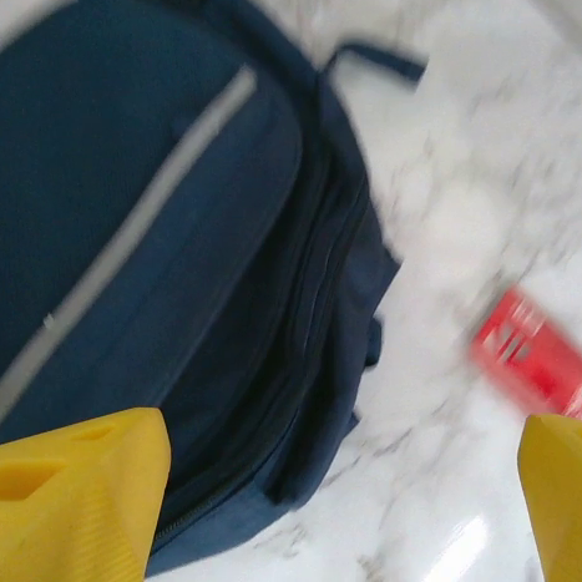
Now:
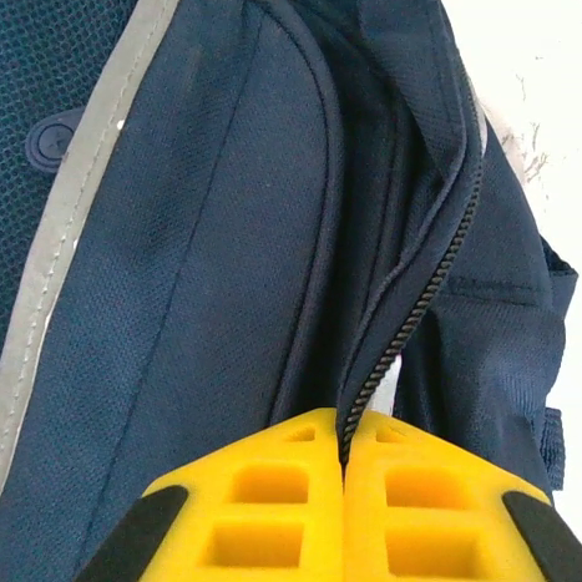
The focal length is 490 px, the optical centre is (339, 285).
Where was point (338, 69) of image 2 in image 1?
[305, 133]
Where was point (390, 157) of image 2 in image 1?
[321, 168]
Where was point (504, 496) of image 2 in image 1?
on the gripper
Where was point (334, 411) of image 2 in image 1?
on the gripper
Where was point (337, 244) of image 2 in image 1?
[292, 195]
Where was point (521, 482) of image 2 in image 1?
on the gripper
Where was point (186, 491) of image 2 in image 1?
on the gripper
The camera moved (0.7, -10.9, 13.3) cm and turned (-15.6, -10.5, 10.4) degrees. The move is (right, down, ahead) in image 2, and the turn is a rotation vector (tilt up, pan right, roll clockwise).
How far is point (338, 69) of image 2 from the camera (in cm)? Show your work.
Match in image 1: (305, 133)
Lens distortion: small
Corrected for the turn = (305, 133) rotated by (15.6, 10.5, -10.4) degrees = (353, -29)
Disparity in y = -29 - 69 = -98 px
Pixels from centre = -29 - 285 = -314 px
Depth = (focal length * move down - pixels from centre * move ahead) / disparity = (490 * (-10.9) - (-314) * 13.3) / (-98) = (-5341 - (-4176.2)) / (-98) = -1164.8 / (-98) = 11.9 cm
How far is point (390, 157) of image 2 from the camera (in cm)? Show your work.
Match in image 1: (321, 168)
Lens distortion: small
Corrected for the turn = (321, 168) rotated by (15.6, 10.5, -10.4) degrees = (378, 10)
Disparity in y = 10 - 157 = -147 px
Pixels from centre = 10 - 285 = -275 px
Depth = (focal length * move down - pixels from centre * move ahead) / disparity = (490 * (-10.9) - (-275) * 13.3) / (-147) = (-5341 - (-3657.5)) / (-147) = -1683.5 / (-147) = 11.5 cm
